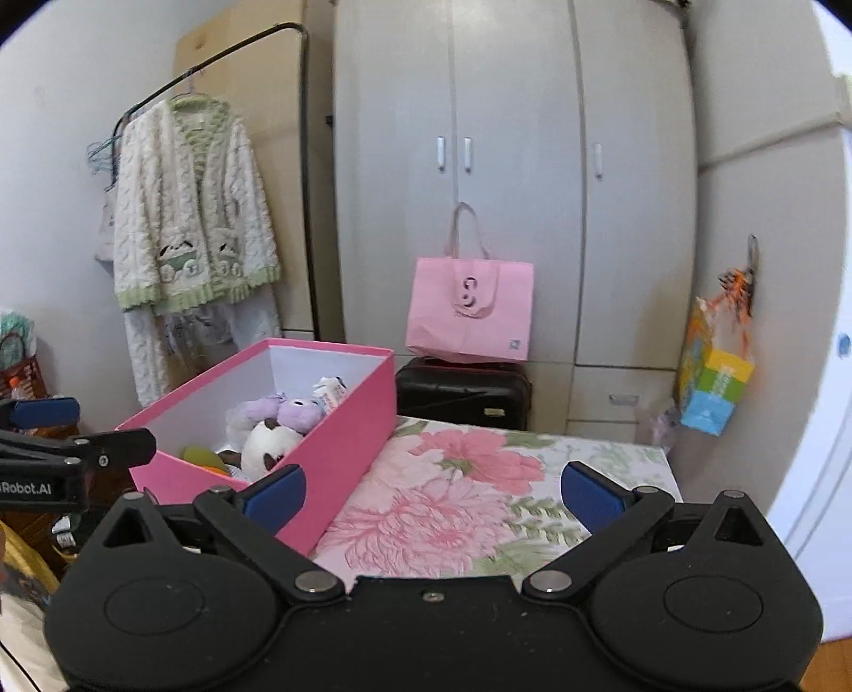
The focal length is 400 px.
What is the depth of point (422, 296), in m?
1.031
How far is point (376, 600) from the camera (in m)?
0.053
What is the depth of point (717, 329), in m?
0.667
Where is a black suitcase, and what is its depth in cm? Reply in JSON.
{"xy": [489, 395], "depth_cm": 96.5}
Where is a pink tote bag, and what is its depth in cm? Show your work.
Location: (472, 309)
Opposite edges: (415, 277), (532, 291)
Apparent size = √((532 − 415)² + (291 − 277)²) = 118 px
True size ≈ 31.1 cm
Distance = focal length × true size ÷ apparent size = 400 × 31.1 ÷ 118 = 105.4 cm
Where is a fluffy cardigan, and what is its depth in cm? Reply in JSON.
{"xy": [193, 229], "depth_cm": 91.1}
